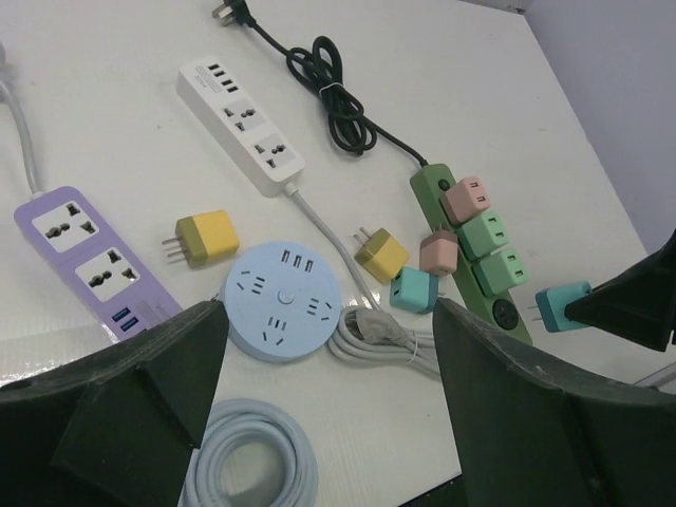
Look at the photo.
In the image, to move the white power strip near (236, 120) to the round blue socket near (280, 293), is the direction down or up?
=> Down
With the green power strip near (433, 180) as the goal, is the required motion of the white power strip near (236, 120) to the left or to the right in the image?
=> Right
Direction check: does moving the teal plug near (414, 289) to the white power strip near (236, 120) mean going left or right in the image?
=> Left
